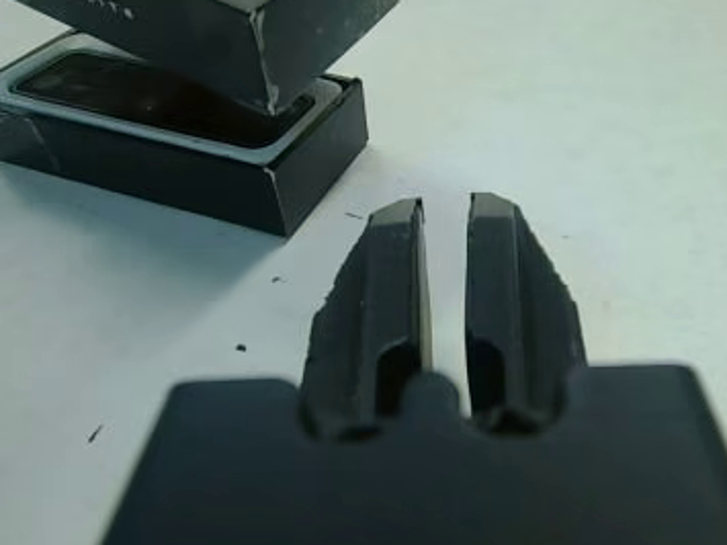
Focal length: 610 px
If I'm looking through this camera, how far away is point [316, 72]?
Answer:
14.5 centimeters
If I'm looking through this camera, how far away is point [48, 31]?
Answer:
26.6 centimeters
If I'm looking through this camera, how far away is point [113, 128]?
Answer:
16.6 centimeters
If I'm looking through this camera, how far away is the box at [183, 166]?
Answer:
16.2 centimeters
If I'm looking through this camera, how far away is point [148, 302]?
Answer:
15.3 centimeters
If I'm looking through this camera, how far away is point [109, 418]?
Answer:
13.2 centimeters
